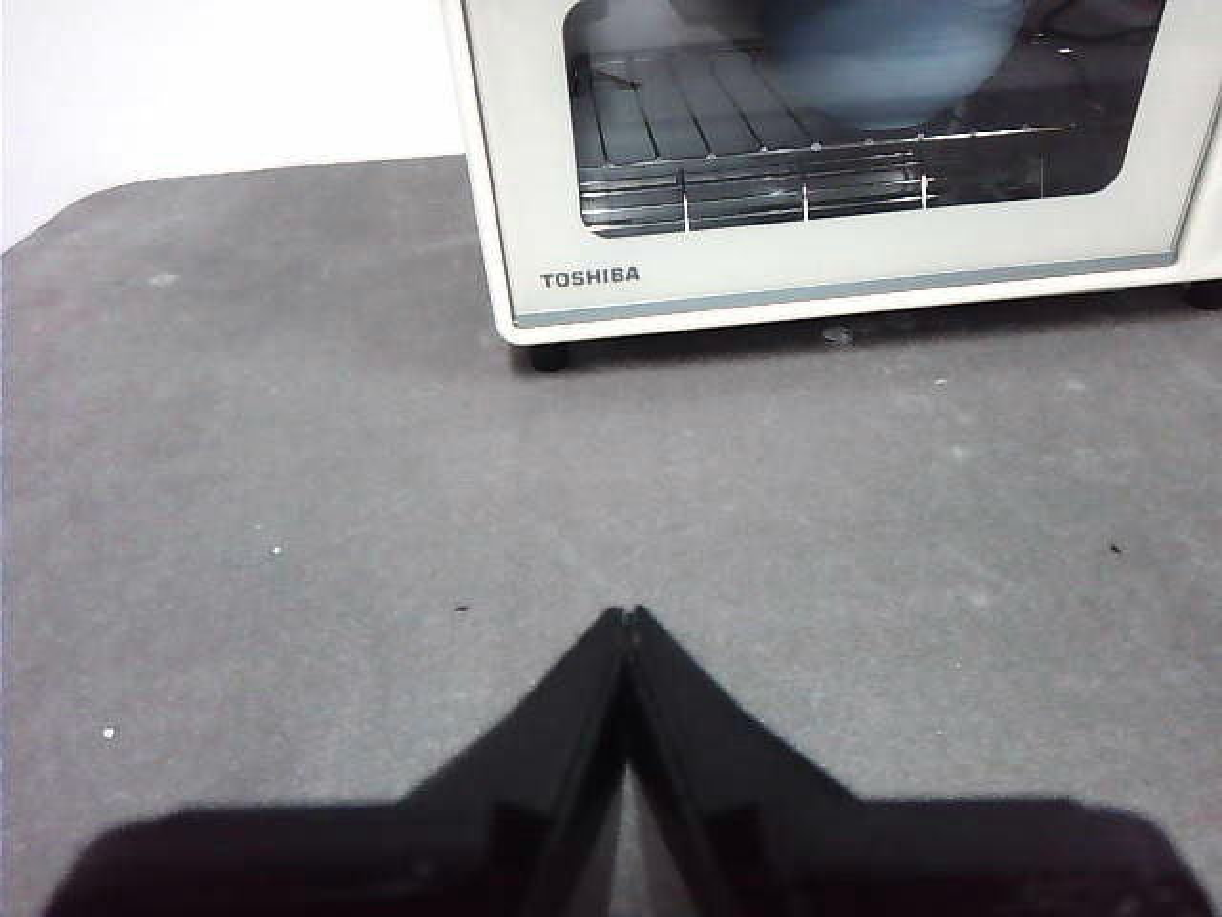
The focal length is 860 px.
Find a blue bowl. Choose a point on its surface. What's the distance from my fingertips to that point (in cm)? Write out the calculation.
Where the fingertips would meet: pixel (632, 668), depth ≈ 12.3 cm
Blue bowl: pixel (881, 65), depth ≈ 32.9 cm
Forward = object depth − fingertip depth = 32.9 − 12.3 = 20.6 cm
Right of the fingertips ≈ 9.5 cm
Down from the fingertips ≈ -17.8 cm
Total distance = √(forward² + right² + down²) = √(20.6² + 9.5² + (-17.8)²) = 28.8 cm
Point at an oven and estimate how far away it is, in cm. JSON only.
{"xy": [690, 163], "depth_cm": 34.3}
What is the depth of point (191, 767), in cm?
24.5
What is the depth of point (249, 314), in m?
0.482
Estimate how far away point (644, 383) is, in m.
0.397
